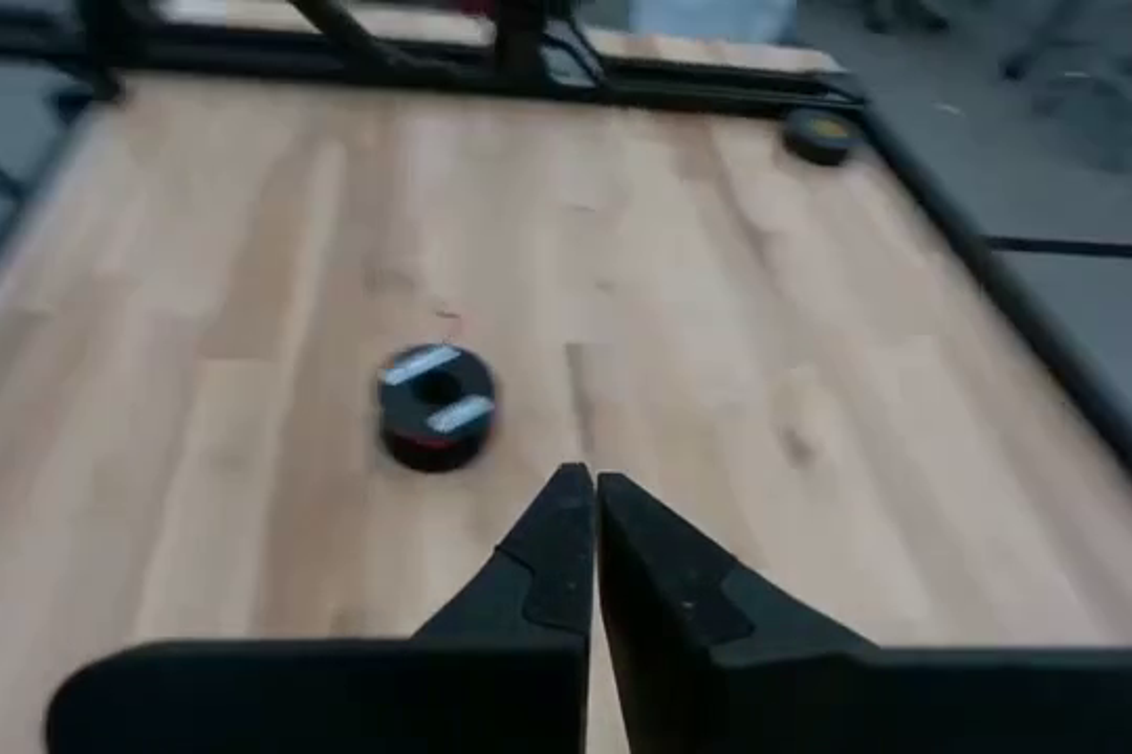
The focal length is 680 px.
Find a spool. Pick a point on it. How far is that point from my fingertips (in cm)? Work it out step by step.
Where the fingertips would meet: pixel (597, 496), depth ≈ 10.9 cm
Spool: pixel (437, 386), depth ≈ 38.0 cm
Forward = object depth - fingertip depth = 38.0 - 10.9 = 27.1 cm
Right of the fingertips ≈ -6.3 cm
Down from the fingertips ≈ -1.5 cm
Distance = sqrt(forward^2 + right^2 + down^2) = sqrt(27.1^2 + (-6.3)^2 + (-1.5)^2) = 27.9 cm
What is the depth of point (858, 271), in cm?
54.9
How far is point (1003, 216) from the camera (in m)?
2.114
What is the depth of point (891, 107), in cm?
251.8
